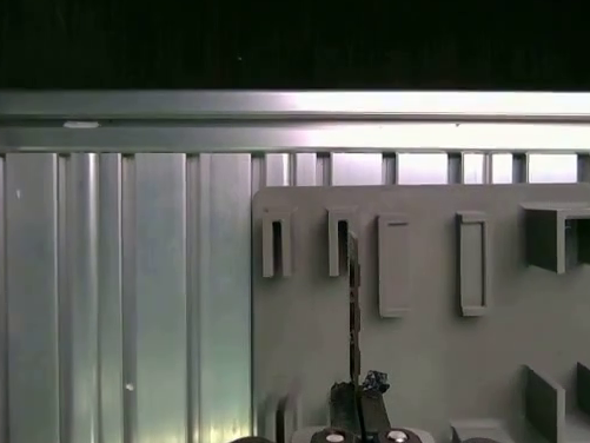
Q1. camera to the surface at <143, 170> distance pls
(Unit: centimetres) No need to be exact. Answer in JSON.
A1. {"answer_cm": 29}

Q2. If you measured straight from the surface at <476, 431> to the surface at <128, 279> with a ruler, what would you get (centimetres)? No need to be exact. Answer in JSON.
A2. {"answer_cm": 23}

Q3. How far is the surface at <91, 158> from the surface at <377, 170> (centimetres)? No need to be exact. Answer in JSON.
A3. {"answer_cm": 17}

Q4. Estimate the distance between the camera and the surface at <476, 431>. (Unit: centimetres) No need to be exact. Answer in JSON.
A4. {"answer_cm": 27}

Q5. Depth estimate for the surface at <91, 158>, please. (Unit: centimetres) No need to be exact. Answer in JSON.
A5. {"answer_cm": 29}

Q6. From where this photo was taken, how far away is the surface at <128, 279> (centimetres)? No need to be exact. Answer in JSON.
A6. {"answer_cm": 29}

Q7. Tell me how far into the scene the surface at <42, 378> sits, measured from the camera. (Unit: centimetres) No need to be exact. Answer in JSON.
A7. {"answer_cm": 30}

